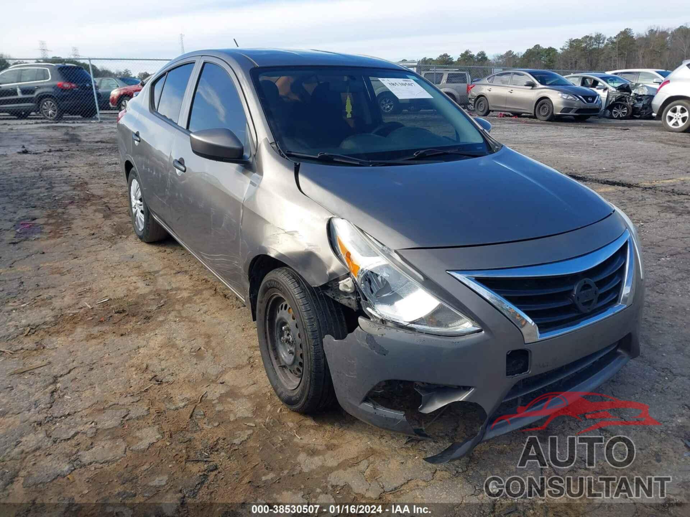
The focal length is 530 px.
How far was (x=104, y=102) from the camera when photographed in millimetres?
18672

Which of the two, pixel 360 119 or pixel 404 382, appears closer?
pixel 404 382

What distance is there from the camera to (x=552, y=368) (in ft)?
6.98

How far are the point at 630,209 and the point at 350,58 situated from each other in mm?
4141

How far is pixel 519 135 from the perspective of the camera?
42.6 ft

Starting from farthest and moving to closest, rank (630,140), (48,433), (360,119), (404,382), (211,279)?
(630,140)
(211,279)
(360,119)
(48,433)
(404,382)

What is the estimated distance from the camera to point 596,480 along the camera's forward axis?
7.42ft

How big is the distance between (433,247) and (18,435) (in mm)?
2093

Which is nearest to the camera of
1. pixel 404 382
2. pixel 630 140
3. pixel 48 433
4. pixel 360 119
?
pixel 404 382

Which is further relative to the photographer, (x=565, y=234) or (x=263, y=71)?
(x=263, y=71)

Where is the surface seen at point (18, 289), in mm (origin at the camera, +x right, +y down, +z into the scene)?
(-2476, 238, 4051)

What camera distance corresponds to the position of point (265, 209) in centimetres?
265

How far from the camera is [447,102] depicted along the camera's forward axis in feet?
12.3

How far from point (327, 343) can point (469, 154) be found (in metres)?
1.52

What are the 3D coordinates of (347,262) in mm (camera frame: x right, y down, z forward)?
(10, 16, 2199)

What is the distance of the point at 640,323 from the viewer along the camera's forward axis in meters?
2.53

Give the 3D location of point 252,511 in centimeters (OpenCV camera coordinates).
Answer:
(-36, 99, 209)

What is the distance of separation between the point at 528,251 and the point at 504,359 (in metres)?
0.45

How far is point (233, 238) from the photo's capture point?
117 inches

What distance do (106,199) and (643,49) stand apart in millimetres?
69044

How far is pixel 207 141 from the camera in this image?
2.78m

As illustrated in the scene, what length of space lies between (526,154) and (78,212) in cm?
756

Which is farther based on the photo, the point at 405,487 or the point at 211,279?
the point at 211,279
